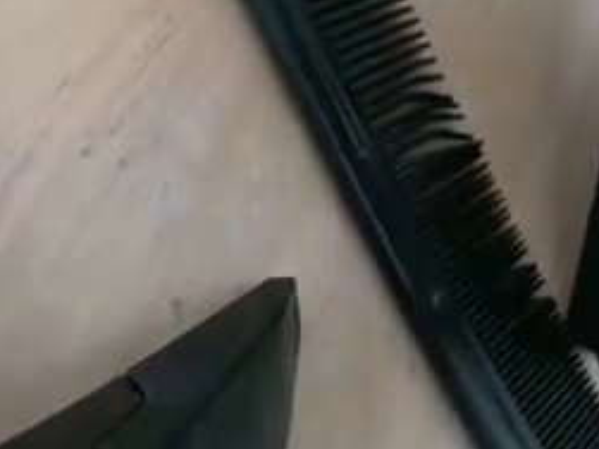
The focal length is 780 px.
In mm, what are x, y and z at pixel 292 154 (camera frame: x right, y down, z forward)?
(-1, -10, 112)

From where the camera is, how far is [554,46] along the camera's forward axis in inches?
5.52

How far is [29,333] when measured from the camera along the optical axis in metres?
0.094

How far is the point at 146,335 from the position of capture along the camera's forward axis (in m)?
0.099

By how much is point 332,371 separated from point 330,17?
2.01 inches

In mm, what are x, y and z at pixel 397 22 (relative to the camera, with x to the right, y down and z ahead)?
(16, -32, 121)

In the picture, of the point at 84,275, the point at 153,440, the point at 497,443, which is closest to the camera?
the point at 153,440

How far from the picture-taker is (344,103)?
0.113 m

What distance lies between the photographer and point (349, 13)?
116mm

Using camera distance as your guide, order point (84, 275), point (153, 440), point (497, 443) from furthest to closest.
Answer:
point (497, 443) > point (84, 275) > point (153, 440)

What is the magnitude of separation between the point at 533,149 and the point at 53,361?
0.278 feet

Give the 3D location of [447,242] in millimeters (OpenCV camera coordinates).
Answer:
(23, 3, 119)

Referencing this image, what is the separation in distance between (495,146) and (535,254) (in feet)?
0.064

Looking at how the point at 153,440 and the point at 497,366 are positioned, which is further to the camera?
the point at 497,366

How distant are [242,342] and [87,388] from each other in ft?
0.072

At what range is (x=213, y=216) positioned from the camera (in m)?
0.106

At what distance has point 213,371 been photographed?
7.9 centimetres

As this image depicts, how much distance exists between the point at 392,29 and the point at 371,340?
48mm

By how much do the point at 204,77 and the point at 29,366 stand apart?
43 millimetres

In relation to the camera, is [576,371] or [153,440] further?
[576,371]

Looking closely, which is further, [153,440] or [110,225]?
[110,225]

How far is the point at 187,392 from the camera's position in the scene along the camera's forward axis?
7.4 centimetres

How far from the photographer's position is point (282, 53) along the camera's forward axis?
4.39 inches
